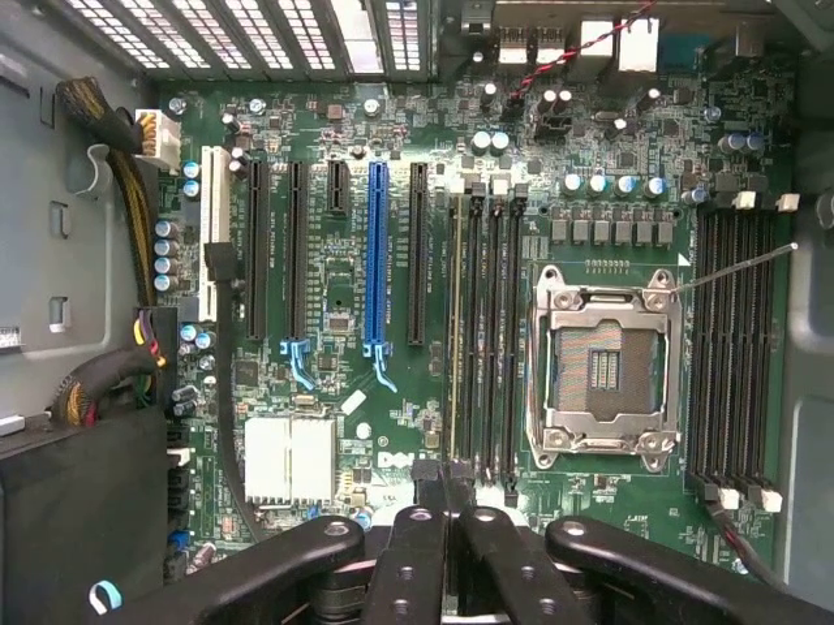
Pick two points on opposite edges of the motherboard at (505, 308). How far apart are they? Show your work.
Actual size ≈ 31.7 cm
Edges: (163, 302), (783, 314)
Size in the image = √((783 - 163)² + (314 - 302)²) = 620 px
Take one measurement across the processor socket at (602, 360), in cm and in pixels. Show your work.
Actual size ≈ 8.4 cm
Edges: (600, 453), (605, 286)
Size in the image = √((605 - 600)² + (453 - 286)²) = 167 px
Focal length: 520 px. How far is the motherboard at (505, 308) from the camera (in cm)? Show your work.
Distance from the camera = focal length × actual size / size in the image = 520 × 31.7 / 620 = 26.6 cm
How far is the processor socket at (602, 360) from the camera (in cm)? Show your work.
Distance from the camera = focal length × actual size / size in the image = 520 × 8.4 / 167 = 26.2 cm
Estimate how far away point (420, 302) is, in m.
0.257
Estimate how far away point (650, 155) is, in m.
0.257
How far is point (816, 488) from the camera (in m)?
0.239
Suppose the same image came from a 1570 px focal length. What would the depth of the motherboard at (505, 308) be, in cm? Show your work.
Distance from the camera = focal length × actual size / size in the image = 1570 × 31.7 / 620 = 80.3 cm
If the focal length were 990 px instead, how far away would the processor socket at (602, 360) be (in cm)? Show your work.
Distance from the camera = focal length × actual size / size in the image = 990 × 8.4 / 167 = 49.8 cm
